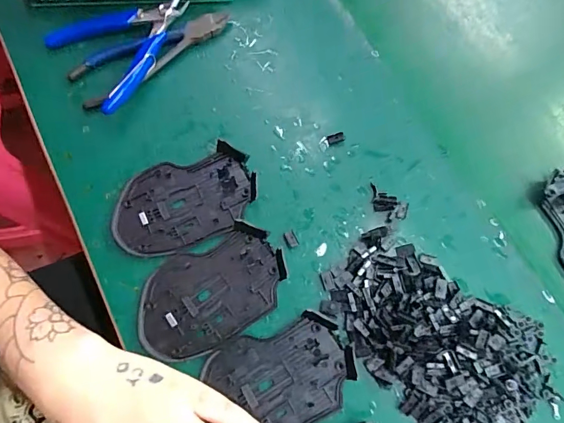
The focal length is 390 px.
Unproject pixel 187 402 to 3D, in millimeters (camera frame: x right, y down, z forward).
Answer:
(-60, 121, 249)

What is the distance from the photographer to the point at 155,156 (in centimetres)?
33.1

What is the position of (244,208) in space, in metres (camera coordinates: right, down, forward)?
(-0.030, -0.003, 0.315)

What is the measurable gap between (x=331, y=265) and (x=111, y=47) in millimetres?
275

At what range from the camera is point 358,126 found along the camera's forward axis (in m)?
0.34

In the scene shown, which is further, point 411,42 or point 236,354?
point 411,42

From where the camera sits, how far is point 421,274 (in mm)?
295

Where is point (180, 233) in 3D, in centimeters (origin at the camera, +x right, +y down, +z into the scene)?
(-8.0, 1.7, 31.1)

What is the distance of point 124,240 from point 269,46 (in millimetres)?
215

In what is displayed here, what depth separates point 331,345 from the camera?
28.4 cm

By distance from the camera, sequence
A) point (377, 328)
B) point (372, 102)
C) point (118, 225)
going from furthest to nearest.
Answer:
point (372, 102), point (118, 225), point (377, 328)

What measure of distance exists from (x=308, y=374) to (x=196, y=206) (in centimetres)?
15.4

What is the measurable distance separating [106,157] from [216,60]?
0.13m

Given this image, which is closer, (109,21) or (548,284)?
(548,284)

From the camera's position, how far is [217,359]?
28.1 centimetres

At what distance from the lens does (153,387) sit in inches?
10.06

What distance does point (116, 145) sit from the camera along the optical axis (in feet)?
1.11

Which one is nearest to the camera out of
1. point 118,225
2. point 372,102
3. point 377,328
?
point 377,328

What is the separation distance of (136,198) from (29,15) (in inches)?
8.64

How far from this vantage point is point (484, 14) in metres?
0.38

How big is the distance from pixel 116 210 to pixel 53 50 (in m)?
0.17

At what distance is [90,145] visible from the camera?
0.34m
